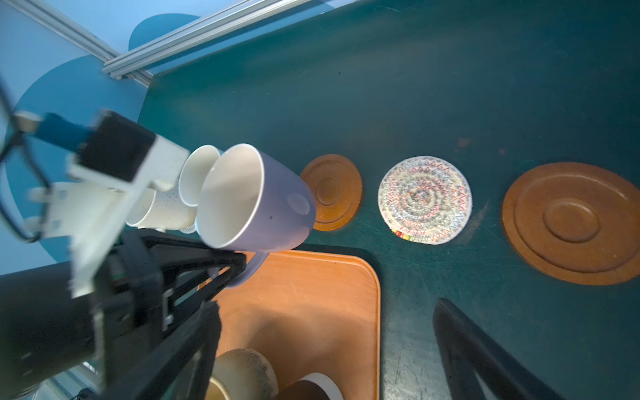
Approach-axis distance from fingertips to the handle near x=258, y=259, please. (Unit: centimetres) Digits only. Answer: 10.4
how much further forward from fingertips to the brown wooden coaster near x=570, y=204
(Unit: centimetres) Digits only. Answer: 12.6
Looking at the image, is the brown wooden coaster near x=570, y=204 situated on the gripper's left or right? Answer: right
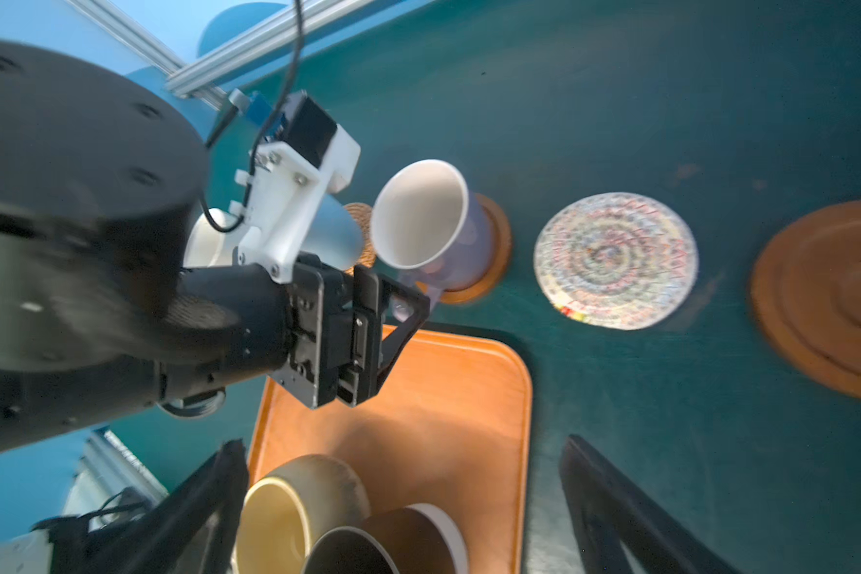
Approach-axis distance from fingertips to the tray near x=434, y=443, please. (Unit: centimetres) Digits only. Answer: 13.4
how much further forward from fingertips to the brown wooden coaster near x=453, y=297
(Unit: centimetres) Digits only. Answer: 21.1
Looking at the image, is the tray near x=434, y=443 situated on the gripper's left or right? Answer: right
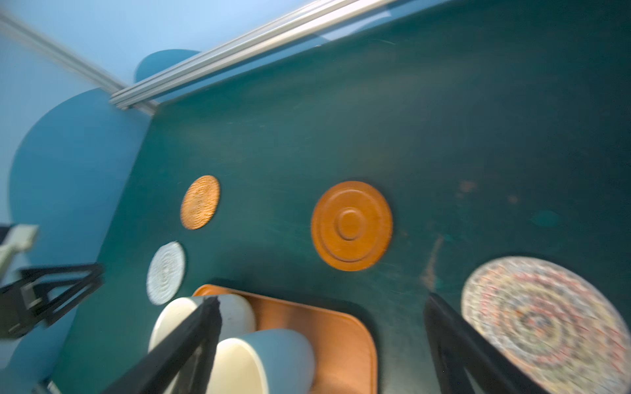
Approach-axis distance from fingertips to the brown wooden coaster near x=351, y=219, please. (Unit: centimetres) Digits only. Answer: 17.9
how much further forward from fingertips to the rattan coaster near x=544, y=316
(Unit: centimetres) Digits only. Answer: 5.6
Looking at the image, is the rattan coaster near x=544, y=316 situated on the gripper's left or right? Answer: right
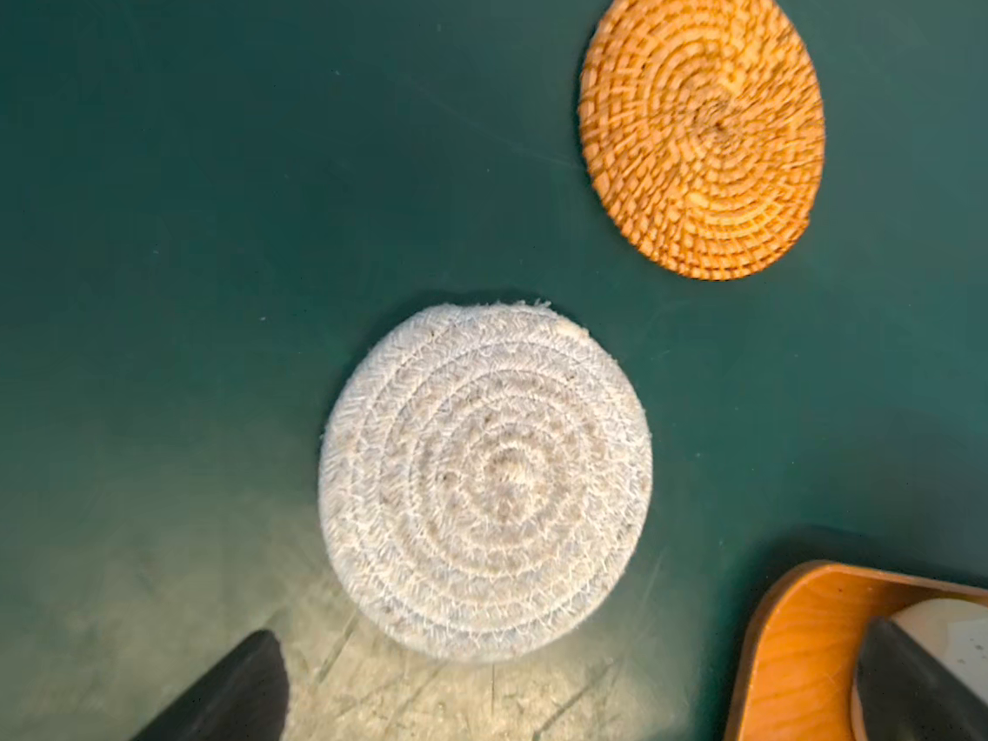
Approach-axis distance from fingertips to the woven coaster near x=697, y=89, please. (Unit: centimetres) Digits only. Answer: 15.9
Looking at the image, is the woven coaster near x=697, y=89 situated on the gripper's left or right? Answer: right
